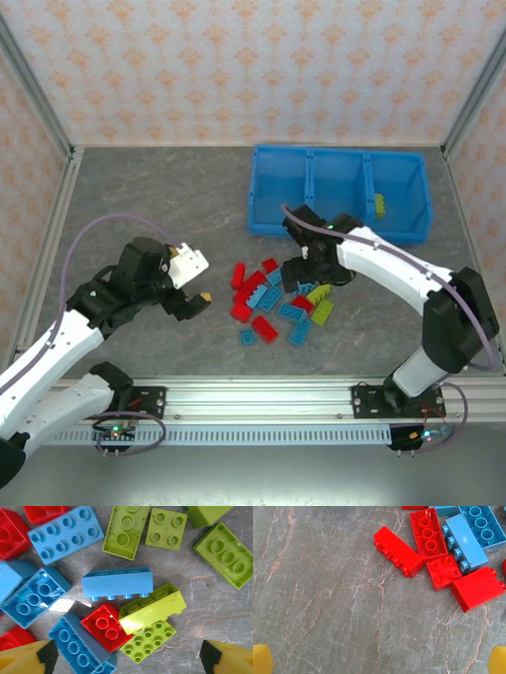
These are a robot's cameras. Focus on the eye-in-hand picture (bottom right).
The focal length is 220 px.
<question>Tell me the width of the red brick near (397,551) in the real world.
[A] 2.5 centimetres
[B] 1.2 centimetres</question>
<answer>A</answer>
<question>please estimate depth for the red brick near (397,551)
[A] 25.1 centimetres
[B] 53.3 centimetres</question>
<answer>A</answer>
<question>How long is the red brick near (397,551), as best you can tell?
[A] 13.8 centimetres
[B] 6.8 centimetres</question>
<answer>B</answer>
